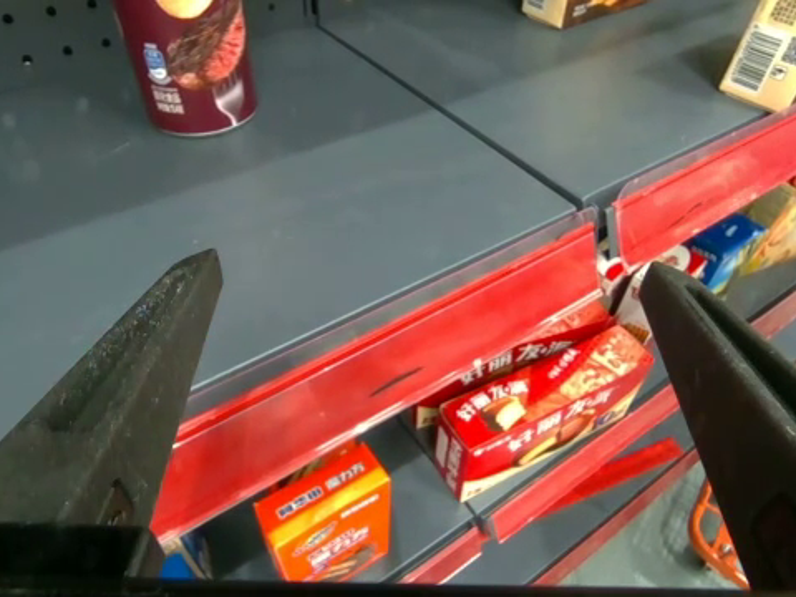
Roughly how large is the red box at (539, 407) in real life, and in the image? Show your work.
Physical size ≈ 25.3 cm
Edge pixels: (437, 460), (647, 351)
Size in pixels = √((647 - 437)² + (460 - 351)²) = 237 px
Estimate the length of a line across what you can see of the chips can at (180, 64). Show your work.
Physical size ≈ 5.8 cm
Edge pixels: (136, 71), (246, 55)
Size in pixels = √((246 - 136)² + (71 - 55)²) = 111 px
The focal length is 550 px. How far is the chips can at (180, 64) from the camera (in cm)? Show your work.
Distance from the camera = focal length × physical size / size in pixels = 550 × 5.8 / 111 = 28.7 cm
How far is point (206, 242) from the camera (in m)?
0.248
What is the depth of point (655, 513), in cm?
108.9
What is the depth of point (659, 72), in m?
0.373
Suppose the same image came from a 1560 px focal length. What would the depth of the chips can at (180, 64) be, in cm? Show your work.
Distance from the camera = focal length × physical size / size in pixels = 1560 × 5.8 / 111 = 81.5 cm
